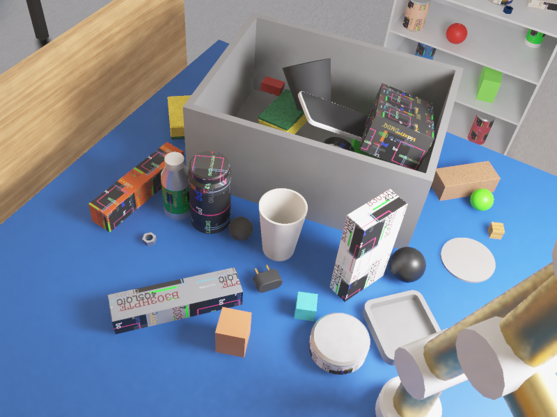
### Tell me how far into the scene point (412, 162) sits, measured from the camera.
95.9 cm

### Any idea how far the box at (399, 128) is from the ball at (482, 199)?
24.0 cm

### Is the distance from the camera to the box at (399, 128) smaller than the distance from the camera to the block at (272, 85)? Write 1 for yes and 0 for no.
1

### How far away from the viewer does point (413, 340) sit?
91.4 cm

